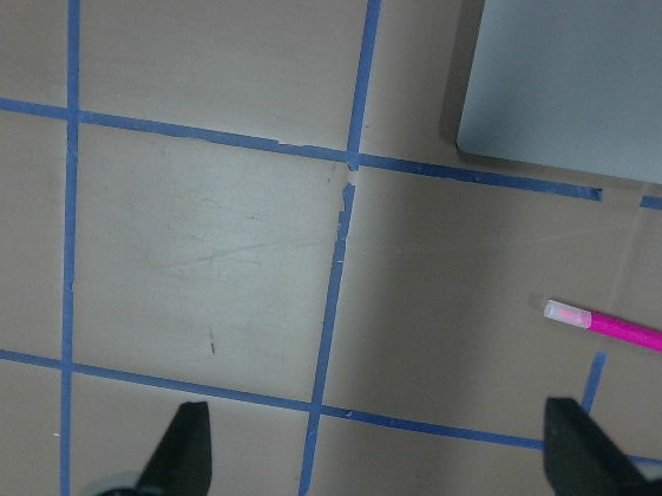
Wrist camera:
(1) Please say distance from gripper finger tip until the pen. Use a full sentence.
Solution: Measured from the fingertips, the pen is 37.7 cm away.
